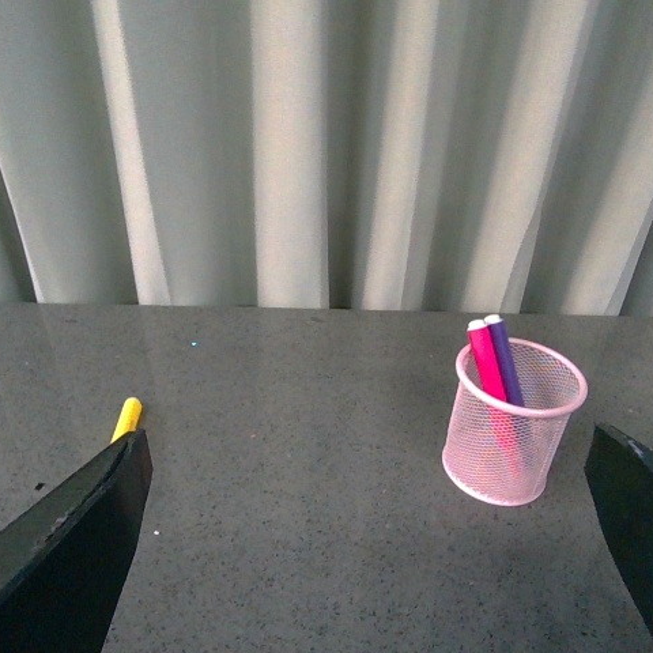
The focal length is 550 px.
- Please report the left/right offset of the yellow marker near (131, 411) from the gripper. Tell me briefly.
- Probably 164 millimeters to the left.
- Robot, how far forward along the tool axis is the yellow marker near (131, 411) from your fingertips? Tell me briefly.
- Approx. 296 millimeters.
